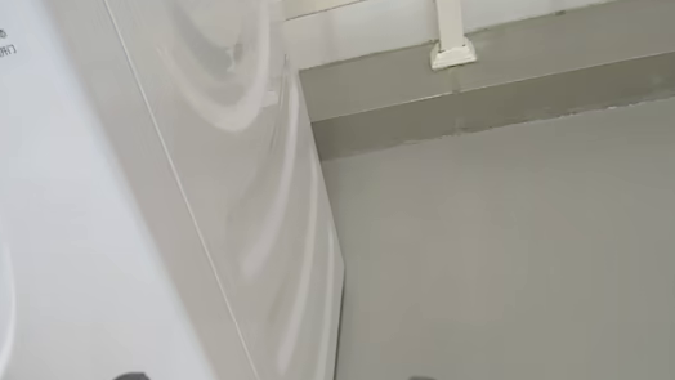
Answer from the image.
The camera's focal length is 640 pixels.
What's the camera depth reading for point <92, 291>?
A. 8.9 cm
B. 57.1 cm
C. 16.5 cm
D. 30.7 cm
D. 30.7 cm
Estimate, in the real 3D scene, the distance from point <615, 205> to point <361, 309>.
A. 19.2 cm
B. 98.3 cm
C. 57.0 cm
D. 33.1 cm
D. 33.1 cm
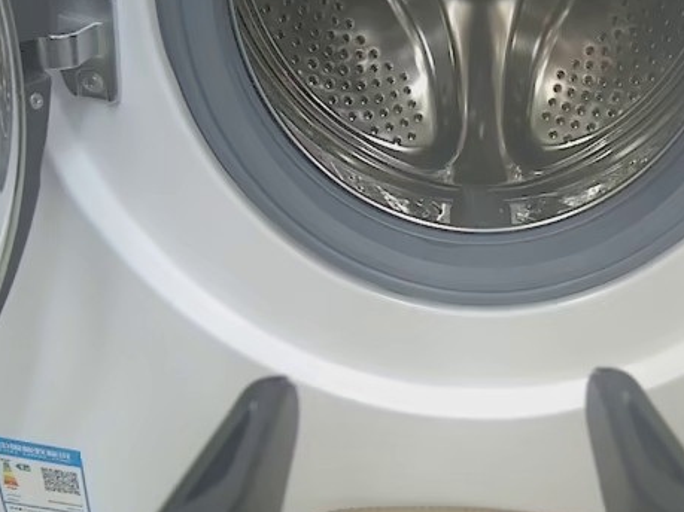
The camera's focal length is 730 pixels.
What's the camera depth reading for point <349, 488>?
A. 51.3 cm
B. 102.4 cm
C. 25.7 cm
D. 204.3 cm
A. 51.3 cm
Estimate, in the real 3D scene, the distance from point <184, 90> to point <190, 352>.
A. 3.5 cm
B. 16.0 cm
C. 7.5 cm
B. 16.0 cm
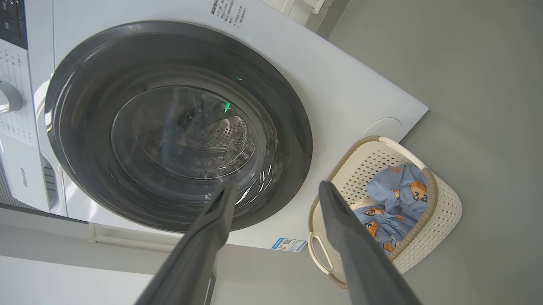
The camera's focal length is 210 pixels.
What's the camera depth reading for point <121, 77>?
A. 30.4 cm
B. 45.7 cm
A. 30.4 cm
Estimate, in the real 3D scene, the distance from point <121, 77> to point <188, 92>.
A. 10.5 cm
B. 37.5 cm
C. 19.8 cm
A. 10.5 cm
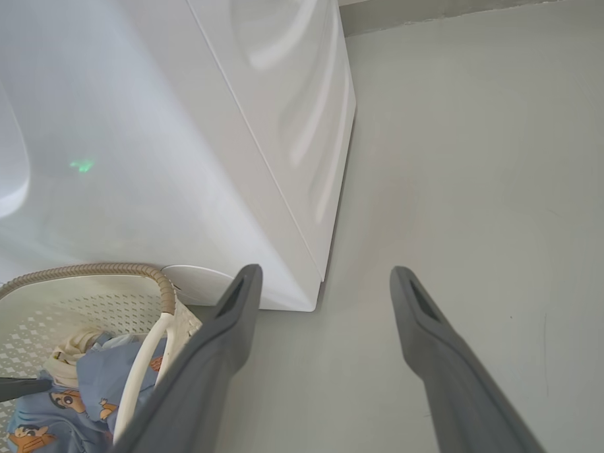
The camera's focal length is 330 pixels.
What's the camera depth reading for point <298, 339>?
A. 55.2 cm
B. 37.0 cm
B. 37.0 cm
Estimate, in the real 3D scene, the distance from point <298, 339> to point <30, 361>.
A. 61.4 cm
B. 33.1 cm
C. 211.3 cm
D. 113.9 cm
B. 33.1 cm
